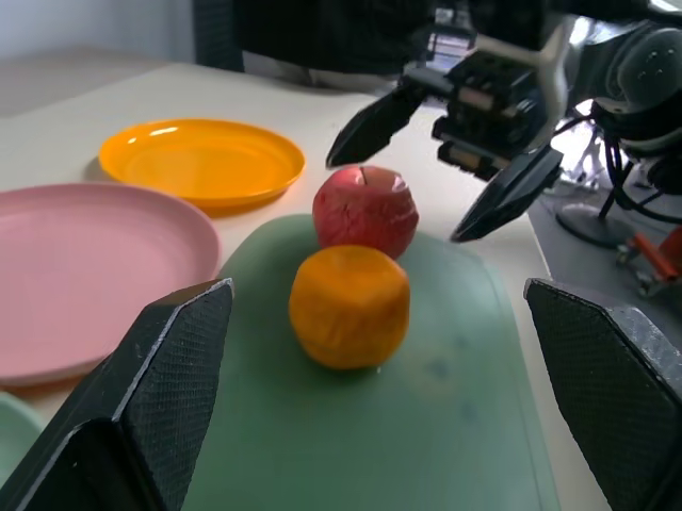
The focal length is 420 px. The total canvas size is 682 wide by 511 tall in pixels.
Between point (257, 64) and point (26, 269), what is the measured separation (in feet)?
2.210

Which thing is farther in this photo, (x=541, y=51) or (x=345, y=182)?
(x=345, y=182)

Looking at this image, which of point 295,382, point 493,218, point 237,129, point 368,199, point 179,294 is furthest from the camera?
point 237,129

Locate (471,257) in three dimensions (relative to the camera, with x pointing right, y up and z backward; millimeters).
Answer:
(110, 0, -357)

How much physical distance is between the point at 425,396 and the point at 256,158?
0.329 meters

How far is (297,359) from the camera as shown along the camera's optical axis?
241 mm

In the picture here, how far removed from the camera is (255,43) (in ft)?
2.582

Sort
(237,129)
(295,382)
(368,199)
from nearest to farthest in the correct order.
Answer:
(295,382) < (368,199) < (237,129)

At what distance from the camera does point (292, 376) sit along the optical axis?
0.231 meters

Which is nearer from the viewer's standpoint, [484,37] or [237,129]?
[484,37]

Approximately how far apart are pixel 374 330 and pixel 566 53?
17.5 cm

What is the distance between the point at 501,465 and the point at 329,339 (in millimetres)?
104

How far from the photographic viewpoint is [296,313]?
0.221 m

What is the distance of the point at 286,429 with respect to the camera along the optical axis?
0.203m

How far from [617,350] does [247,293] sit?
0.777 ft

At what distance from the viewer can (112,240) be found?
0.304 meters

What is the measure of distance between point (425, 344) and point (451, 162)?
113 millimetres

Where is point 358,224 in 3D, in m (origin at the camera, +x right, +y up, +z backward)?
(0.011, 0.022, -0.282)

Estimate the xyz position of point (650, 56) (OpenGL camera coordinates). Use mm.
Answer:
(192, 125, -258)

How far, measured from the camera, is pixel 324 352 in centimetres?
21.8

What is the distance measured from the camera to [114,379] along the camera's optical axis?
61mm

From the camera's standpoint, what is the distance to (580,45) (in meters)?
0.237

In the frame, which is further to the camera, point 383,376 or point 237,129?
point 237,129
